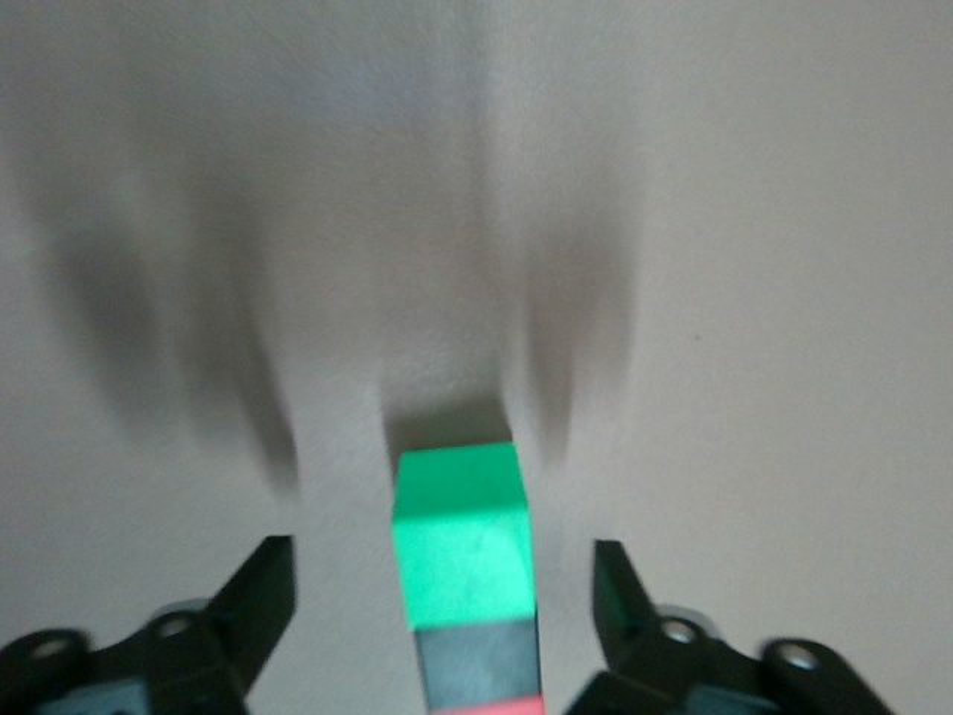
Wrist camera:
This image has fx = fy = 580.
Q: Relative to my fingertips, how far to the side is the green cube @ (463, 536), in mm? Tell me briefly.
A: Close to 6 mm to the right.
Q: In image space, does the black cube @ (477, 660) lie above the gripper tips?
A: No.
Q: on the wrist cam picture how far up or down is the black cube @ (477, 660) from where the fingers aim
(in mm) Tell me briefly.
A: 13 mm down in the wrist view.
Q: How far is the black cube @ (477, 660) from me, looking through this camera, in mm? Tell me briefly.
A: That's 148 mm.
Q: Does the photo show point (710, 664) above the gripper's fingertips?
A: No.
